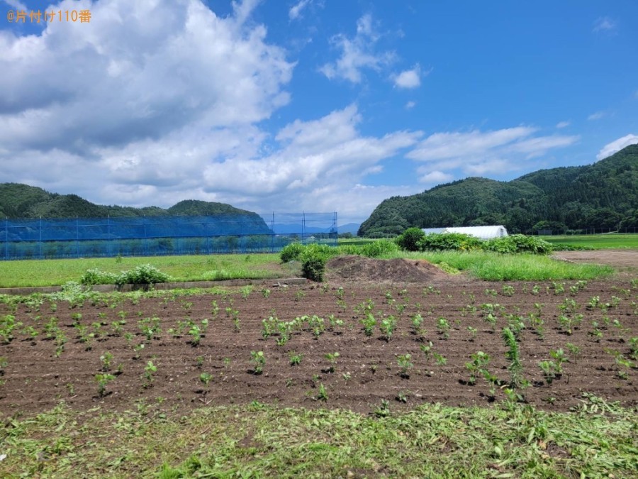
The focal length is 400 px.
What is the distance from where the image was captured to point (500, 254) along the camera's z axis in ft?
53.6

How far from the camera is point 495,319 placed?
533cm

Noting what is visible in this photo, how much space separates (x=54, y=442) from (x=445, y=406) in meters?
2.99

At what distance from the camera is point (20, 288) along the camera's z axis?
9812 mm

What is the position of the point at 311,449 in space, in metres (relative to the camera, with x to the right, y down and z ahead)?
(-0.05, 1.42, 2.72)

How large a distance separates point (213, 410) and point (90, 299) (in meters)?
5.88

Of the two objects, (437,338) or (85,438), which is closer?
(85,438)

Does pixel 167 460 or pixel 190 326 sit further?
pixel 190 326

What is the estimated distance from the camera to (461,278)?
11.2 m

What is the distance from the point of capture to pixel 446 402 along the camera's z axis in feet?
10.9

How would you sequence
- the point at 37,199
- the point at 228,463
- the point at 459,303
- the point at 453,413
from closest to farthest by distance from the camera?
the point at 228,463 < the point at 453,413 < the point at 459,303 < the point at 37,199

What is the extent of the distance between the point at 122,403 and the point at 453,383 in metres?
2.92

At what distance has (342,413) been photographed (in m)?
3.18

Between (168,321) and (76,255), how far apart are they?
2372 cm

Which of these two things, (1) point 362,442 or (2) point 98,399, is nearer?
(1) point 362,442

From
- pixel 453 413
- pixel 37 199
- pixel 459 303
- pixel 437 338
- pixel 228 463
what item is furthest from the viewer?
pixel 37 199

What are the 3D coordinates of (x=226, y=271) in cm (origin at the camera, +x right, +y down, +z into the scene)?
(-255, 88, 1106)

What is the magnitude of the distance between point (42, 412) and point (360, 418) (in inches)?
105

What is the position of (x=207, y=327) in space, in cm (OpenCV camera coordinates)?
(-152, 120, 545)

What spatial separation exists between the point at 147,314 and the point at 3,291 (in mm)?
5864

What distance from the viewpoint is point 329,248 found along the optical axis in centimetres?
1680

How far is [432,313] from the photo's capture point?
6.09m

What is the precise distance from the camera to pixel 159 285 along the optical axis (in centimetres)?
992
